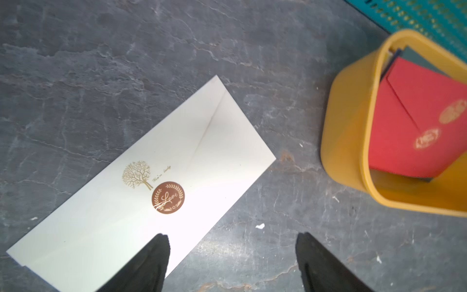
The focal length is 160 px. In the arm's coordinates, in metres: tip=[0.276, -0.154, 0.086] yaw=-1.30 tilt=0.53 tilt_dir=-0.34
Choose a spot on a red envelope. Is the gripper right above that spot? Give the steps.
Red envelope: at (419, 130)
Spot straight below the gripper: (207, 195)
Offset right in the image ≈ 0.209 m
Offset up in the image ≈ 0.064 m
Image right, in the arm's axes = (cos(yaw), sin(yaw)) = (cos(-1.30), sin(-1.30)) = (0.267, -0.964)
Image up, in the arm's axes = (-sin(yaw), cos(yaw)) = (0.964, 0.267)
Move = offset right × image right + offset up × image up = 0.209 × (0.267, -0.964) + 0.064 × (0.964, 0.267) = (0.117, -0.184) m
New position = tip + move = (0.276, -0.154) + (0.117, -0.184) = (0.393, -0.338) m
Distance to move = √(0.117² + (-0.184)²) = 0.218 m
Lined up (within 0.02 m)? 0.218 ≥ 0.02, so no
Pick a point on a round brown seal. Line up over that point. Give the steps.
Round brown seal: at (169, 193)
Spot straight below the gripper: (207, 195)
Offset right in the image ≈ -0.037 m
Offset up in the image ≈ 0.005 m
Image right, in the arm's axes = (cos(yaw), sin(yaw)) = (cos(-1.30), sin(-1.30)) = (0.267, -0.964)
Image up, in the arm's axes = (-sin(yaw), cos(yaw)) = (0.964, 0.267)
Move = offset right × image right + offset up × image up = -0.037 × (0.267, -0.964) + 0.005 × (0.964, 0.267) = (-0.005, 0.037) m
New position = tip + move = (0.276, -0.154) + (-0.005, 0.037) = (0.271, -0.117) m
Distance to move = √((-0.005)² + 0.037²) = 0.037 m
Lined up already (within 0.02 m)? 0.037 ≥ 0.02, so no
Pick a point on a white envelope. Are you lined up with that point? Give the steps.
White envelope: at (206, 141)
Spot straight below the gripper: (207, 195)
Offset right in the image ≈ 0.000 m
Offset up in the image ≈ 0.053 m
Image right, in the arm's axes = (cos(yaw), sin(yaw)) = (cos(-1.30), sin(-1.30)) = (0.267, -0.964)
Image up, in the arm's axes = (-sin(yaw), cos(yaw)) = (0.964, 0.267)
Move = offset right × image right + offset up × image up = 0.000 × (0.267, -0.964) + 0.053 × (0.964, 0.267) = (0.051, 0.014) m
New position = tip + move = (0.276, -0.154) + (0.051, 0.014) = (0.327, -0.140) m
Distance to move = √(0.051² + 0.014²) = 0.053 m
Lined up (within 0.02 m)? 0.053 ≥ 0.02, so no
